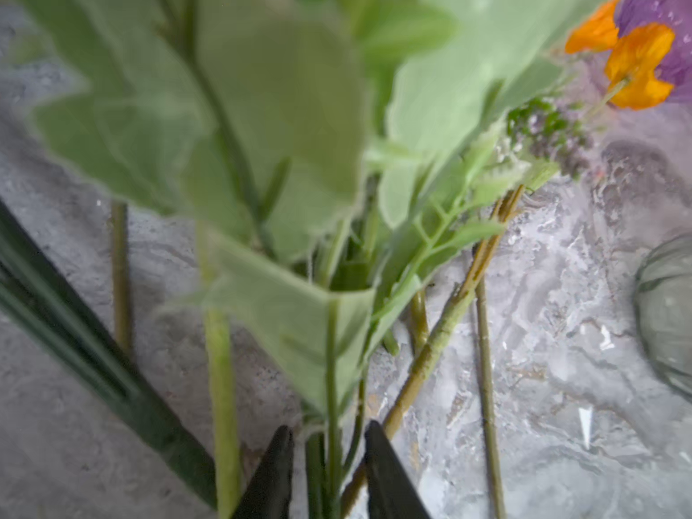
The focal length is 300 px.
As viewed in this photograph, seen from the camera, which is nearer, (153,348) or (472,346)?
(153,348)

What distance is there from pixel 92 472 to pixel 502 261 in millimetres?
192

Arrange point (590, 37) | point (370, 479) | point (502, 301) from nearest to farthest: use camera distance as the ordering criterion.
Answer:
point (370, 479) → point (502, 301) → point (590, 37)

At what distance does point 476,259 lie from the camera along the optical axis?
0.447ft

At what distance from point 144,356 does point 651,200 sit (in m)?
0.328

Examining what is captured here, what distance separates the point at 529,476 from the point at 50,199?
0.739 ft

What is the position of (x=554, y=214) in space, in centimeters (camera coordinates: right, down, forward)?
(12.6, -2.5, 19.1)

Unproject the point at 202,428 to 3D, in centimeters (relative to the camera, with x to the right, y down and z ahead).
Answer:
(-5.0, 5.5, 10.0)

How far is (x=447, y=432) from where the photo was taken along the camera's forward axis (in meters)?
0.133

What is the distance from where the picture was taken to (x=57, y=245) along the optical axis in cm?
9.5

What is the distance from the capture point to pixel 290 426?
11.0cm

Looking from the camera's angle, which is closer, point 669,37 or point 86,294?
point 86,294

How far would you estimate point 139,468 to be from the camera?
0.091 metres

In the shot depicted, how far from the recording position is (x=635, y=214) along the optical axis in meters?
0.222

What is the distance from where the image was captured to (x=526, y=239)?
0.177m

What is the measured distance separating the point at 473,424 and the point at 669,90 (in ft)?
0.795

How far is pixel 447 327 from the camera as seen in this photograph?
119 millimetres

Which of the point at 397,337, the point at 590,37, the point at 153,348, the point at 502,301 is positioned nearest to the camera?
the point at 153,348

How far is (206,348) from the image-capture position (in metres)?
0.105

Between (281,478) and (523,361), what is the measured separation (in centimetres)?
13.8

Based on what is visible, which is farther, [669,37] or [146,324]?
[669,37]

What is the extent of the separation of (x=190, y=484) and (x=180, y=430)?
15 millimetres

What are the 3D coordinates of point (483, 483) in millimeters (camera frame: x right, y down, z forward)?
(61, 93, 134)
